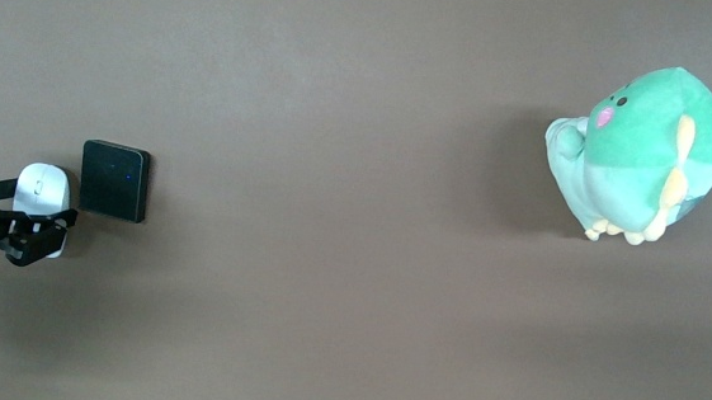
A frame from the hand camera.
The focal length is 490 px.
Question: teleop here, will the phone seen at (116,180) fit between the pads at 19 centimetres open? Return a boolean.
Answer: True

